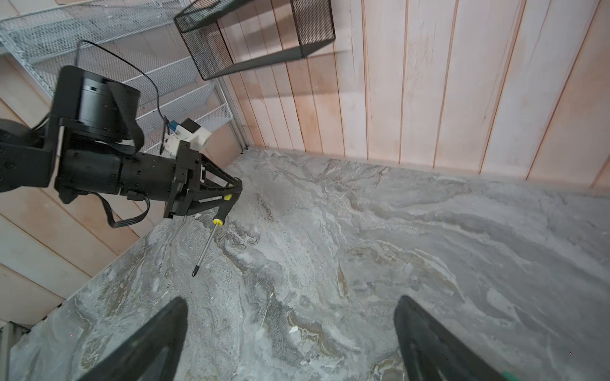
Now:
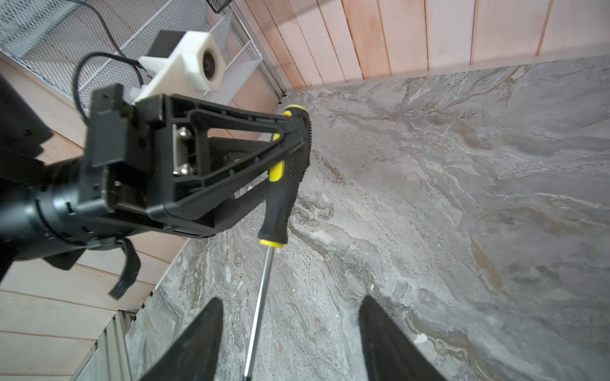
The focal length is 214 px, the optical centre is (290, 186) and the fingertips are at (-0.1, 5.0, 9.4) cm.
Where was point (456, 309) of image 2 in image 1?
[319, 308]
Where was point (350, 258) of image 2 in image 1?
[262, 274]
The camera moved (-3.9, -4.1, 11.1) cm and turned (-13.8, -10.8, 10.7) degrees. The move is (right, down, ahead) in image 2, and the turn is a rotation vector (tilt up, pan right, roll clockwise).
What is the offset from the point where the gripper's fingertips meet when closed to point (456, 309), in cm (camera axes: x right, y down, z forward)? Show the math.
In image 1: (319, 308)
Lens distortion: small
Corrected for the turn = (319, 308) rotated by (13.8, 10.8, -10.7) degrees = (374, 241)
Disparity in x = 374 - 456 = -82 px
Pixels from centre = 374 - 290 = 84 px
Depth = (focal length * move right - pixels from centre * move ahead) / disparity = (214 * (-3.9) - 84 * 11.1) / (-82) = (-834.6 - 932.4) / (-82) = -1767 / (-82) = 21.5 cm
Right of the camera: about 16.8 cm
Down from the camera: about 11.5 cm
Offset = (right, down, depth) - fingertips = (16.8, 11.5, 21.5) - (-0.1, 5.0, 9.4) = (16.9, 6.5, 12.1) cm
Between the fingers? no
